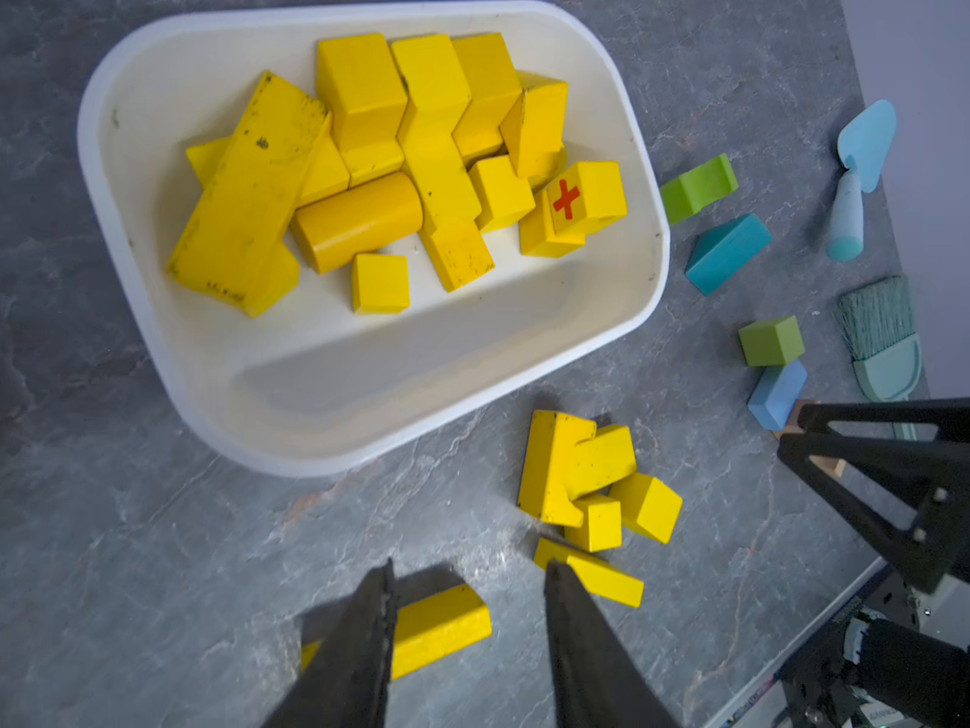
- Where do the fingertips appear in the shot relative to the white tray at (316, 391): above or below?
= Below
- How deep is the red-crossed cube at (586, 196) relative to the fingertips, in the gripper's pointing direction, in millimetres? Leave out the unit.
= 166
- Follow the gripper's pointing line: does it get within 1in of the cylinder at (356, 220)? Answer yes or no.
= No
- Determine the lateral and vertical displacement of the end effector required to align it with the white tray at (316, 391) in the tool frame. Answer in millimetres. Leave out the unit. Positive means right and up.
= -75, -22
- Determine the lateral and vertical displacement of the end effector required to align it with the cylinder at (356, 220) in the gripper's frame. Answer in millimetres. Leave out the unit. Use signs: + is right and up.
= -51, 54
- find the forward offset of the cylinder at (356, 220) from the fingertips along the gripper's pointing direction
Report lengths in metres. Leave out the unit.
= 0.143
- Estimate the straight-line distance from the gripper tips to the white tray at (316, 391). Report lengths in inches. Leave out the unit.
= 5.6
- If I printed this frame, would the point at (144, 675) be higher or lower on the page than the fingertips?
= Lower
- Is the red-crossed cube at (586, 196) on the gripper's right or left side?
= right
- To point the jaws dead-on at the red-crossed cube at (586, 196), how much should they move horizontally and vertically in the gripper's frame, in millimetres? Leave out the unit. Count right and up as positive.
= 65, 62
